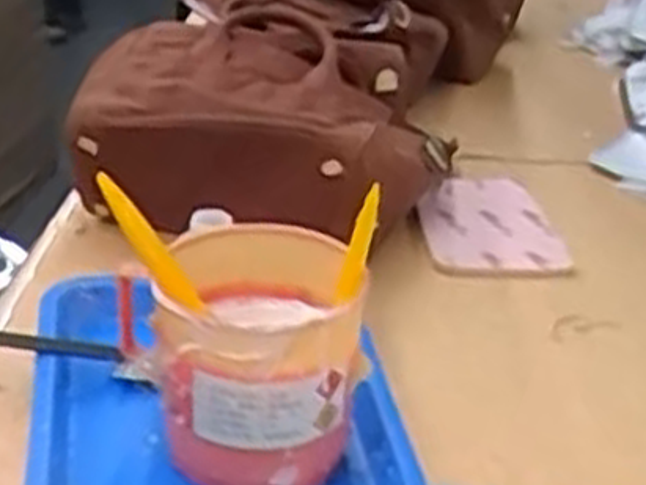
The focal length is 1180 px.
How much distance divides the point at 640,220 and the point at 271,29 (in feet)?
1.265

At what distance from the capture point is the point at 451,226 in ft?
3.367

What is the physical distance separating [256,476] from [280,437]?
2.9cm

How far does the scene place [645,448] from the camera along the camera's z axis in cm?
81.3

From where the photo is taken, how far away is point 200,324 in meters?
0.635

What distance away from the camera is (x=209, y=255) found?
2.497 ft

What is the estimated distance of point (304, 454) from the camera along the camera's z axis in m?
0.675

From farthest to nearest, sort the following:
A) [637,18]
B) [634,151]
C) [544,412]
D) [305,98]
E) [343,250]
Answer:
1. [637,18]
2. [634,151]
3. [305,98]
4. [544,412]
5. [343,250]

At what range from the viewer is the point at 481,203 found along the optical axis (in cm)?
105.9

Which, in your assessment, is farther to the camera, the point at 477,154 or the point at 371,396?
the point at 477,154

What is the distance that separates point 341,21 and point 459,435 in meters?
0.505

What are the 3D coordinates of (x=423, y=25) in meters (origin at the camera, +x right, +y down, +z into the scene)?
(0.105, -0.226, 1.235)

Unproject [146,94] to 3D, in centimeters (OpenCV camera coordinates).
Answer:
(-13.8, -11.6, 92.4)

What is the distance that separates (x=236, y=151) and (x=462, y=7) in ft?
1.356

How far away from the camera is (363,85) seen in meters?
1.065

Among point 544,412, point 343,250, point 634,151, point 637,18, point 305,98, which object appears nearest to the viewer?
point 343,250

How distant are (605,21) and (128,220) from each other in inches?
37.89

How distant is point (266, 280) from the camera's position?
745 millimetres

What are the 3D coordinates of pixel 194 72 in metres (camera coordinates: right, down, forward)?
(-0.105, -0.139, 0.964)

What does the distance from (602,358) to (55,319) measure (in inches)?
15.70

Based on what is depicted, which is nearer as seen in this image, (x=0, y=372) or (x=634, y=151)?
(x=0, y=372)

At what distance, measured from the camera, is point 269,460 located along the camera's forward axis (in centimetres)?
66.7

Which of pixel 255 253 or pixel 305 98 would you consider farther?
pixel 305 98
